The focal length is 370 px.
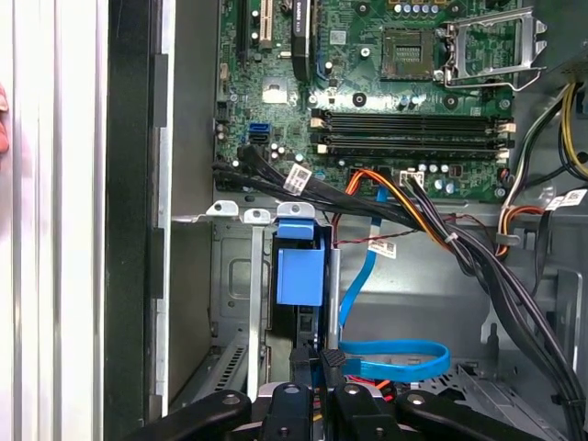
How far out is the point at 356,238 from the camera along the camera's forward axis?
31.8cm

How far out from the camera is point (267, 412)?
99 mm

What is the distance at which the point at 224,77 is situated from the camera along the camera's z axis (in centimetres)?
30.9

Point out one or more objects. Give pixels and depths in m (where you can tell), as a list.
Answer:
- blue cable [395,359]
- drive cage [241,304]: 0.327 m
- disk [300,277]: 0.171 m

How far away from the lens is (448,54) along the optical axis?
0.976 feet

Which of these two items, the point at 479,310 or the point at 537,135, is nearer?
the point at 537,135

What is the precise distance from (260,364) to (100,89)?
0.301 metres

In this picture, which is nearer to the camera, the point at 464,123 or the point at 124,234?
the point at 124,234

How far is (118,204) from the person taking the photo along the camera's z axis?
157mm

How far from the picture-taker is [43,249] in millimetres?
345

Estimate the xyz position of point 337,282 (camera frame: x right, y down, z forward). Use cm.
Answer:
(2.3, 2.8, 18.2)

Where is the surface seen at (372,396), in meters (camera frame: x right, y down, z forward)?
(0.024, 0.051, 0.108)

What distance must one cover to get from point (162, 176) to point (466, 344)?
0.298 metres

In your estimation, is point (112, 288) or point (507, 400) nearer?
point (112, 288)

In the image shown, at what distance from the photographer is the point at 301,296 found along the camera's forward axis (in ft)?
0.561

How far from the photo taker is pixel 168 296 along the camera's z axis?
6.53 inches

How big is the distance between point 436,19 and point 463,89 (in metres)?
0.062

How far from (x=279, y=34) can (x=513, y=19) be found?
0.190 meters
